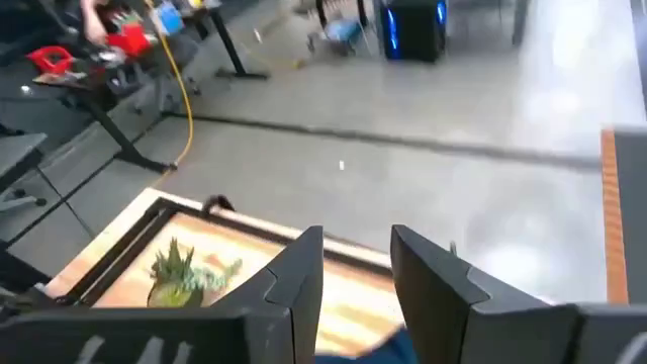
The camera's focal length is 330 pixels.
What distance separates the surface at (126, 122) from the camera? [meters] Roughly is fine. Format: JSON

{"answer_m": 3.4}

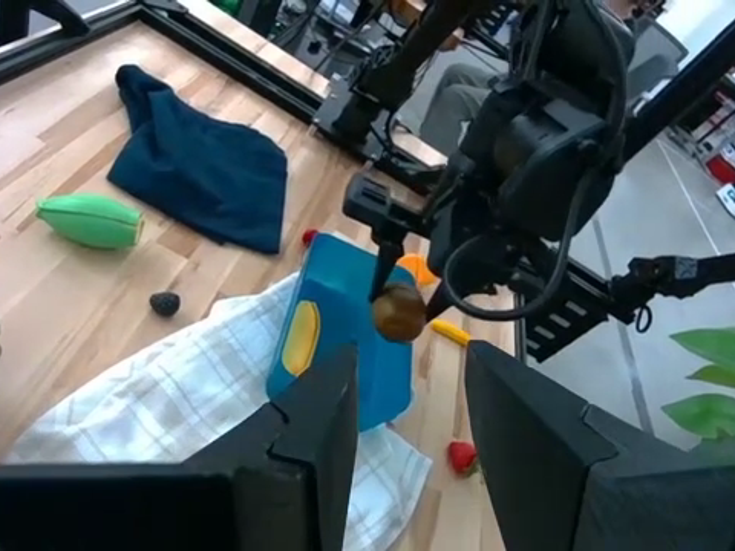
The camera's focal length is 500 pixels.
What distance separates the surface at (29, 118) from the camera? [meters] Roughly is fine. Format: JSON

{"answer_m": 0.5}

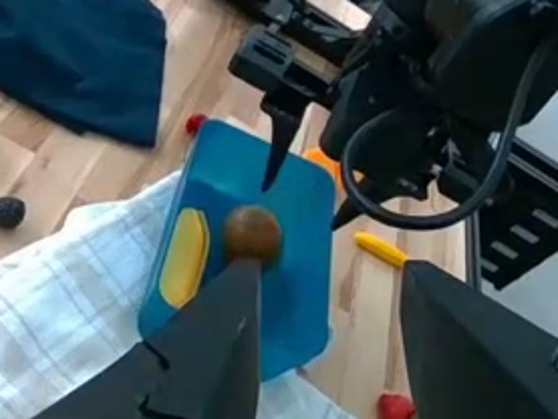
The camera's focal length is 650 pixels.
What distance separates the surface at (276, 363) from the camera? [meters] Roughly is fine. Format: JSON

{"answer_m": 0.5}

